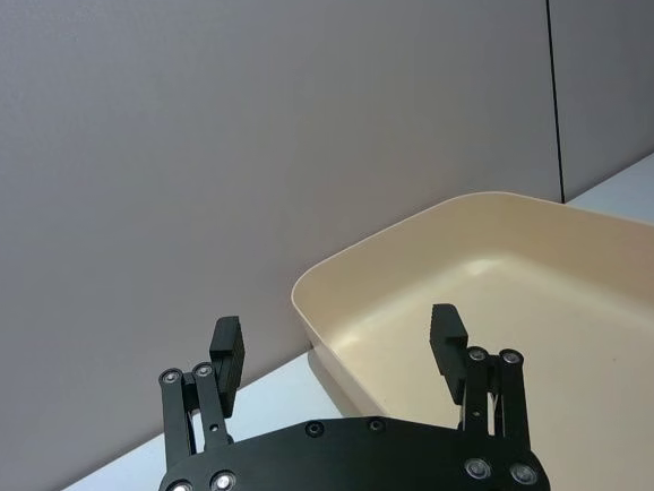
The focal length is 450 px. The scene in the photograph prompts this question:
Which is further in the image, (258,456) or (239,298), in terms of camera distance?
(239,298)

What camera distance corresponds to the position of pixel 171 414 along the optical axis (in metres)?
0.147

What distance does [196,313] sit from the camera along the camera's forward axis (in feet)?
1.229

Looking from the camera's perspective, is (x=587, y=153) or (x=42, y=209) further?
(x=587, y=153)

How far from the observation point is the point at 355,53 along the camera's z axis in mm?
375

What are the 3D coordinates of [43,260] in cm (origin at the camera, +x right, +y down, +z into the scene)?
(-20.0, 1.1, 30.7)

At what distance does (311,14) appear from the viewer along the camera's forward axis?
1.140 ft

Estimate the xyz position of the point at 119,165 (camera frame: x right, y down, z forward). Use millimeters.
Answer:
(-149, -57, 313)

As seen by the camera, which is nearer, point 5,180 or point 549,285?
point 5,180

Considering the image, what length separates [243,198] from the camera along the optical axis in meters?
0.365

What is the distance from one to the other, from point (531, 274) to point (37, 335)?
43.0cm

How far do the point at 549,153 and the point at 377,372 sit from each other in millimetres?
341

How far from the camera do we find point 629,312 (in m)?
0.365

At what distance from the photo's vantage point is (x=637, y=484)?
26.1 cm

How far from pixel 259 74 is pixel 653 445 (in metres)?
0.364

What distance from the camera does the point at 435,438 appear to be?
0.401ft

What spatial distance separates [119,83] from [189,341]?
210 mm

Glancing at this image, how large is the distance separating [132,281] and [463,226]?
1.055ft

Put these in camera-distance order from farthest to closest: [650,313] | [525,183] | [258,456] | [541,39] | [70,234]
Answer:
[525,183], [541,39], [650,313], [70,234], [258,456]

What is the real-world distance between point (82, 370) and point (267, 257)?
0.559 feet

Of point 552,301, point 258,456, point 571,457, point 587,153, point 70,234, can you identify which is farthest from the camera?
point 587,153

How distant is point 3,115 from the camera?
272 millimetres

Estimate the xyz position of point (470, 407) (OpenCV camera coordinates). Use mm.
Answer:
(46, 52, 145)
